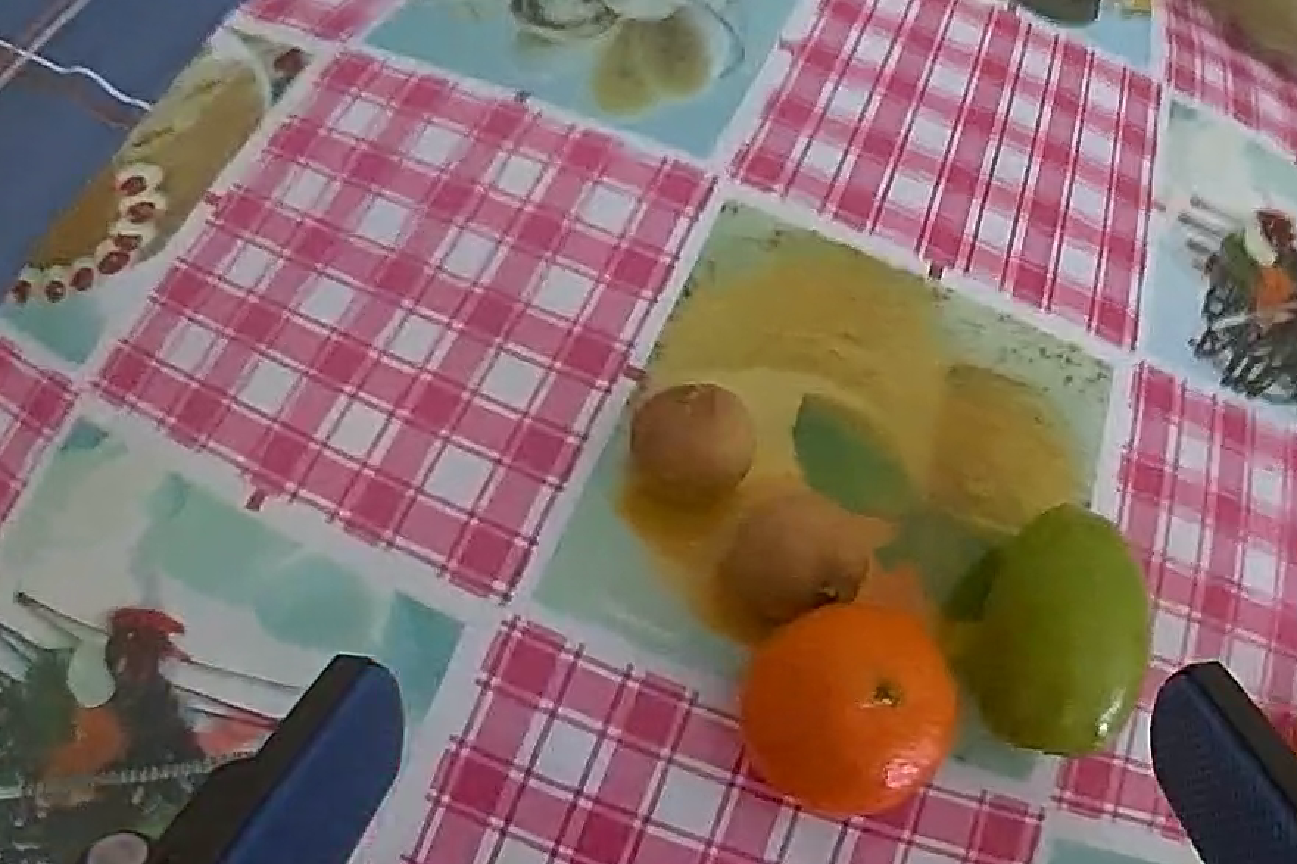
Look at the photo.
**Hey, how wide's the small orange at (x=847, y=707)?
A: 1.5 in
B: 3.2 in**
A: 1.5 in

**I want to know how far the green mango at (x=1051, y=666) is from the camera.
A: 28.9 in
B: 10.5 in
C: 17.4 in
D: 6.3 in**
D: 6.3 in

